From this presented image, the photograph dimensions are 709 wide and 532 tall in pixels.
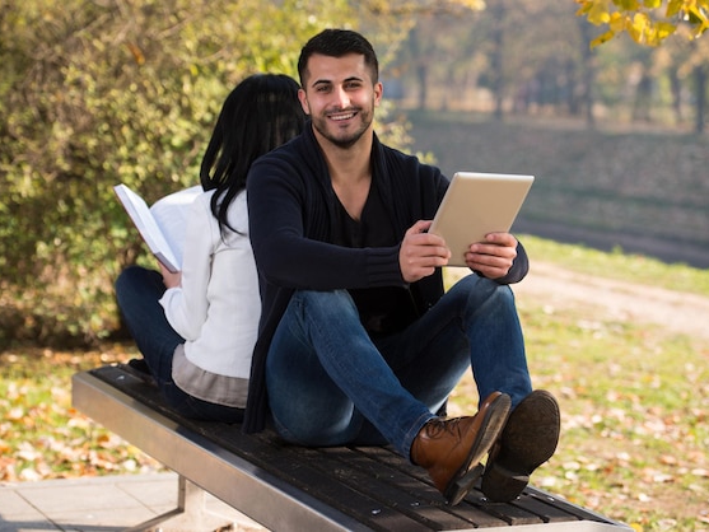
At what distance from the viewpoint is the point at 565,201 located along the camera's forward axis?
56.0 meters

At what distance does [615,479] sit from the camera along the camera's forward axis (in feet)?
33.8

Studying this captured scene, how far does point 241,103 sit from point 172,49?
6.86 metres

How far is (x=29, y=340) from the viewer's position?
14796 mm

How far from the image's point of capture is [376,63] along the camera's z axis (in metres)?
6.02

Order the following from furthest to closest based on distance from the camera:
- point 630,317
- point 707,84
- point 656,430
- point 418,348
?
point 707,84 > point 630,317 > point 656,430 > point 418,348

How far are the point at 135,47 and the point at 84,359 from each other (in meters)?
2.18

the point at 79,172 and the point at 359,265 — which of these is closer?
the point at 359,265

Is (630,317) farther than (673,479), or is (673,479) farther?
(630,317)

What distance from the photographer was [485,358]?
526cm

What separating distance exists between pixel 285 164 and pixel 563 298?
19.2 metres

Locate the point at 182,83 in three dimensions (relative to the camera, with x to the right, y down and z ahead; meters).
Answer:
(-1.07, -1.13, 13.44)

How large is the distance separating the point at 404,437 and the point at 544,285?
22290mm

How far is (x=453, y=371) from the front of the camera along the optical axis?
5965 mm

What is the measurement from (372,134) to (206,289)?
664 mm

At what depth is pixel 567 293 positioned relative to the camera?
85.1 feet

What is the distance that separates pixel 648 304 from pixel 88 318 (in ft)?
40.5

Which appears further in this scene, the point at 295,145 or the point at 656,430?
the point at 656,430

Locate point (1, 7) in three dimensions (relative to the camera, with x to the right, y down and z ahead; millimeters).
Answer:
(-2212, -1625, 13567)

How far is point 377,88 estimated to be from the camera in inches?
244

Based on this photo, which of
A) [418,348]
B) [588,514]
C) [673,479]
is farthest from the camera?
[673,479]

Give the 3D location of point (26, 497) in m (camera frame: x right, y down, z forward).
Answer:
(-1.28, 0.90, 8.45)

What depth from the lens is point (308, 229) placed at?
19.4 ft
